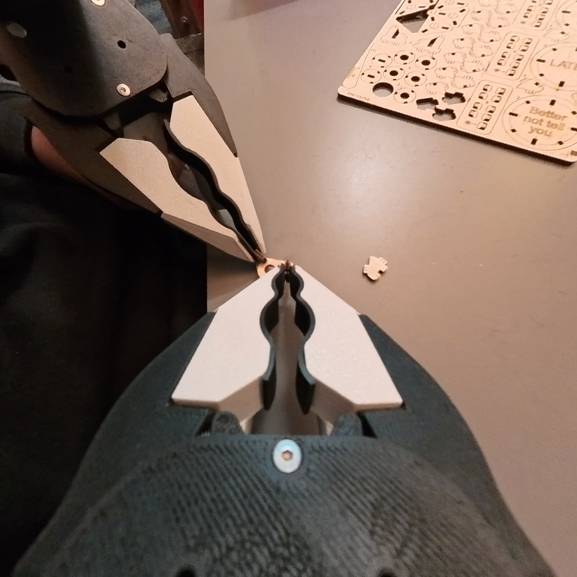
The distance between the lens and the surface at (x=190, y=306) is 18 cm.
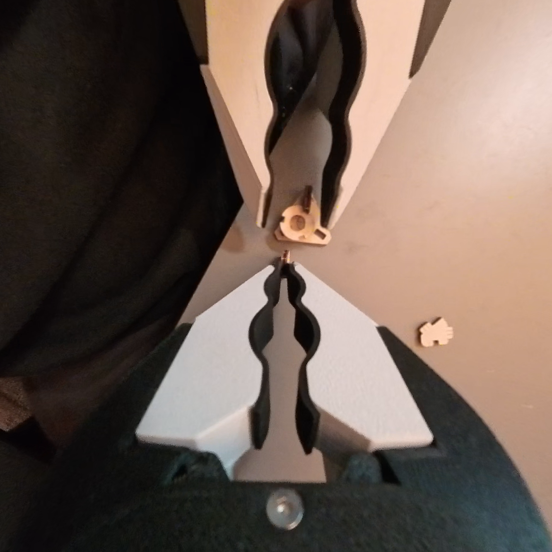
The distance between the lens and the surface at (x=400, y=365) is 8 cm.
